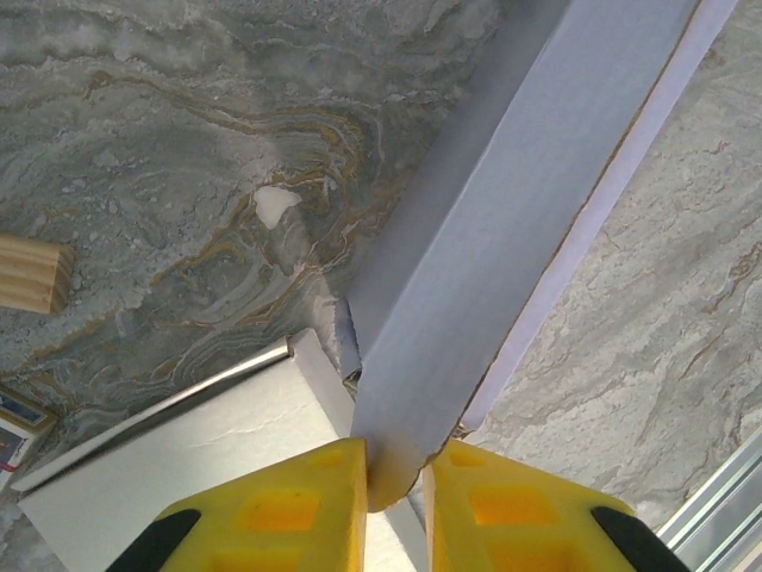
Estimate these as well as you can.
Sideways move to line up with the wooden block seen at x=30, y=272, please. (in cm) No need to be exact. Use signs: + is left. 15
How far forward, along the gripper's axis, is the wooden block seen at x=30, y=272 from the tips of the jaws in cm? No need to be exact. 11
